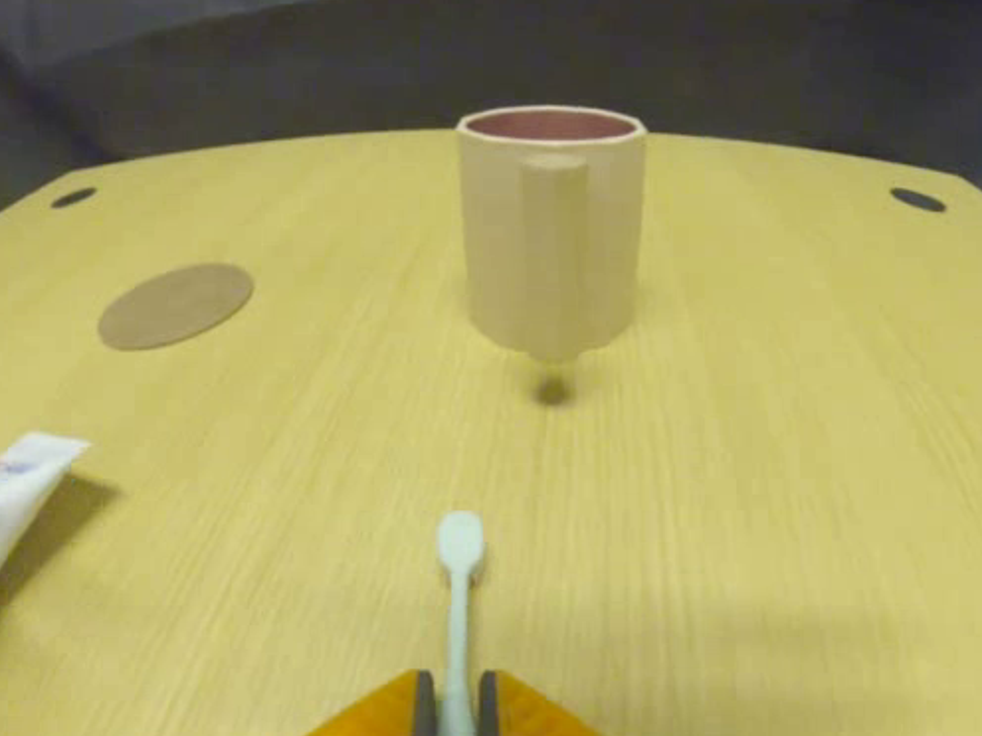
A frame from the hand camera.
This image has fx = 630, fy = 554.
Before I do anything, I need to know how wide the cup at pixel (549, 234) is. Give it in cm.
7.0cm
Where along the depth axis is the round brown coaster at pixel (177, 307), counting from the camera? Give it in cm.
33.0cm
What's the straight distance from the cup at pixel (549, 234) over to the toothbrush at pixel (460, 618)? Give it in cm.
14.0cm
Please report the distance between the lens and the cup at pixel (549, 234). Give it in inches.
7.9in
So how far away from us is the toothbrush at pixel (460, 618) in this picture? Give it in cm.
16.4cm
